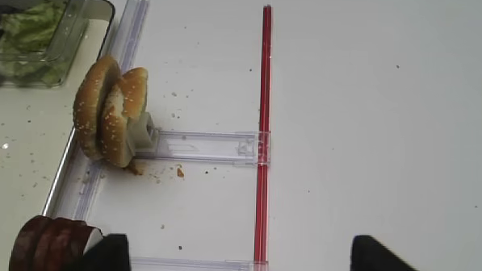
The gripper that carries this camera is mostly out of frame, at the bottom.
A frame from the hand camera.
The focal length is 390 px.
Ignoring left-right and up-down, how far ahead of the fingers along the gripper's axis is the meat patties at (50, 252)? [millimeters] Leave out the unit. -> 131
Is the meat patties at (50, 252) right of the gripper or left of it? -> left
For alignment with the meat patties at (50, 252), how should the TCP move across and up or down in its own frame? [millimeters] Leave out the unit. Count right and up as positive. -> -130, -87
